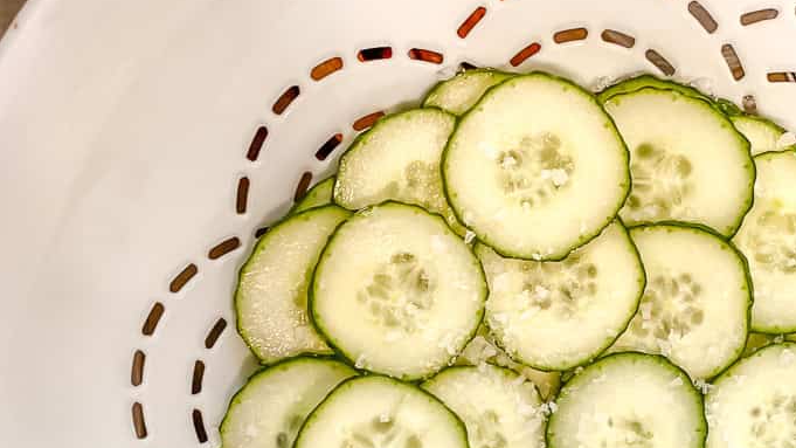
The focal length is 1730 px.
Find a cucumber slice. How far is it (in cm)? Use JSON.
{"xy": [534, 167], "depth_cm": 39.2}
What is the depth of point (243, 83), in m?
0.397
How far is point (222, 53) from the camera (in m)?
0.390
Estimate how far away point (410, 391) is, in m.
0.390
